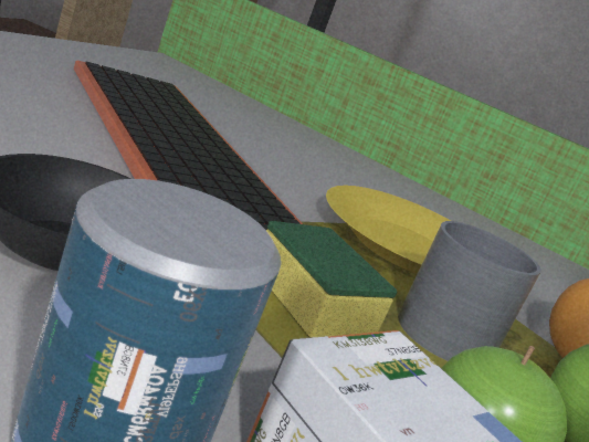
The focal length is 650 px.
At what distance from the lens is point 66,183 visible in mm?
437

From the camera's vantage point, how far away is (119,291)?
0.664 feet

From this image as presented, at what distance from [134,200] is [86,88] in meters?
0.54

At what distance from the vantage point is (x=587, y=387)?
0.38 metres

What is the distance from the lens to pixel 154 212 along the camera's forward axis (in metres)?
0.23

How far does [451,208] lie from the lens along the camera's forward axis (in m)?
0.86

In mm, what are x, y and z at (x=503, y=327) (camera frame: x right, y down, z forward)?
(144, 74, 449)

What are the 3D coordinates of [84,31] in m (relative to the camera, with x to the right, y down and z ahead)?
(-0.609, -0.551, 1.893)

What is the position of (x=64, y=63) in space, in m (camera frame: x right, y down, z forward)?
(-0.287, -0.197, 0.815)

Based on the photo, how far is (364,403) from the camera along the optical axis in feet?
0.83

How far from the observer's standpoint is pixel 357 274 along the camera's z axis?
42.9 cm

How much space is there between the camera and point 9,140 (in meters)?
0.53

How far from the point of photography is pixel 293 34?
993mm
